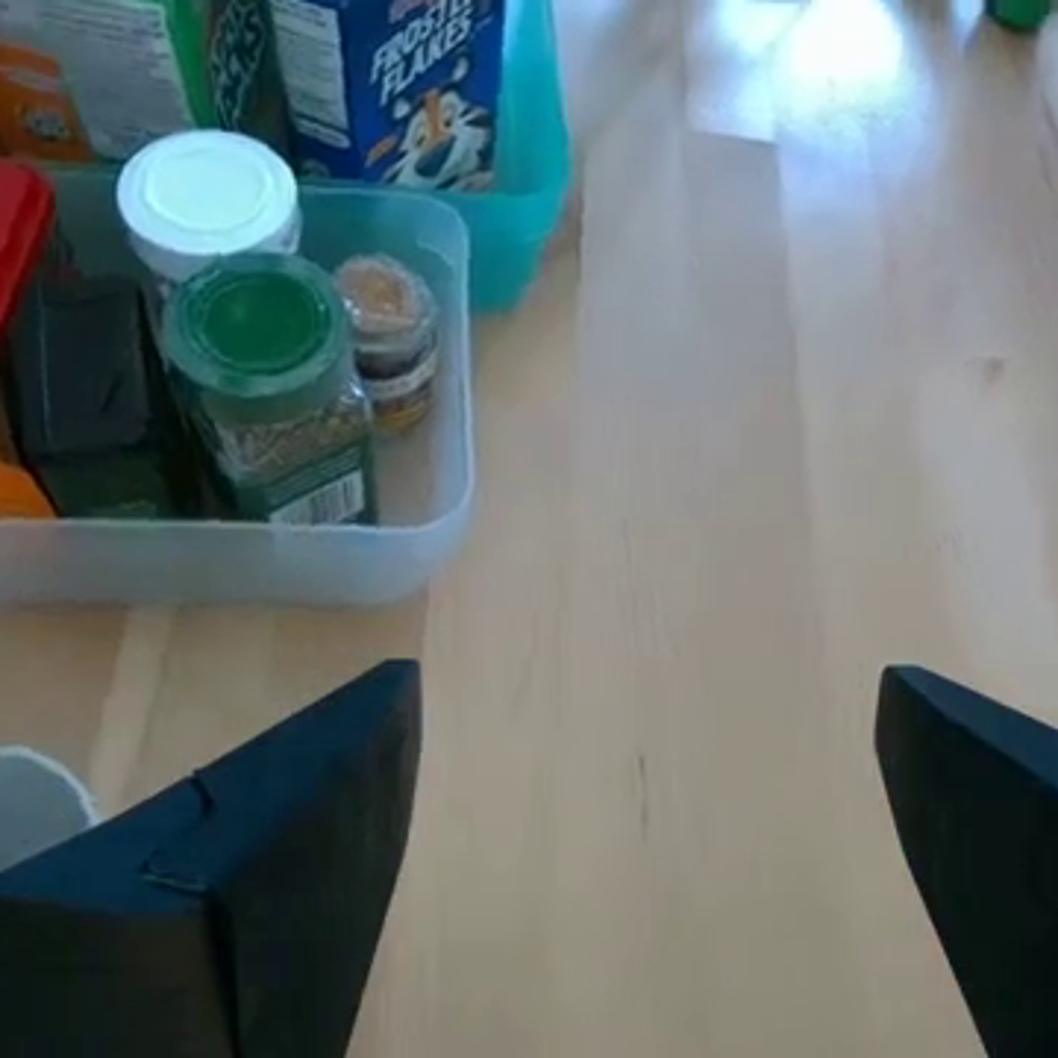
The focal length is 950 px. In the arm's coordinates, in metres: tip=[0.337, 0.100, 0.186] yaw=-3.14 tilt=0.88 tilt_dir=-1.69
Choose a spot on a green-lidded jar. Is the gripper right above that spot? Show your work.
Green-lidded jar: at (260, 339)
Where the gripper would land: (500, 932)
Gap right in the picture ≈ -0.072 m
Gap up in the picture ≈ 0.116 m
Picture right, in the arm's axes = (cos(yaw), sin(yaw)) = (cos(-3.14), sin(-3.14)) = (-1.000, -0.002)
Picture up, in the arm's axes = (-sin(yaw), cos(yaw)) = (0.002, -1.000)
Move = gap right × picture right + gap up × picture up = -0.072 × (-1.000, -0.002) + 0.116 × (0.002, -1.000) = (0.072, -0.116) m
Goal = tip + move = (0.337, 0.100) + (0.072, -0.116) = (0.409, -0.016) m
Distance to move = √(0.072² + (-0.116)²) = 0.137 m
Lined up (within 0.02 m)? 0.137 ≥ 0.02, so no
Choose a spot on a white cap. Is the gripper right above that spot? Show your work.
White cap: at (207, 186)
Where the gripper would land: (500, 932)
Gap right in the picture ≈ -0.092 m
Gap up in the picture ≈ 0.162 m
Picture right, in the arm's axes = (cos(yaw), sin(yaw)) = (cos(-3.14), sin(-3.14)) = (-1.000, -0.002)
Picture up, in the arm's axes = (-sin(yaw), cos(yaw)) = (0.002, -1.000)
Move = gap right × picture right + gap up × picture up = -0.092 × (-1.000, -0.002) + 0.162 × (0.002, -1.000) = (0.092, -0.162) m
Goal = tip + move = (0.337, 0.100) + (0.092, -0.162) = (0.429, -0.062) m
Distance to move = √(0.092² + (-0.162)²) = 0.186 m
Lined up (within 0.02 m)? 0.186 ≥ 0.02, so no
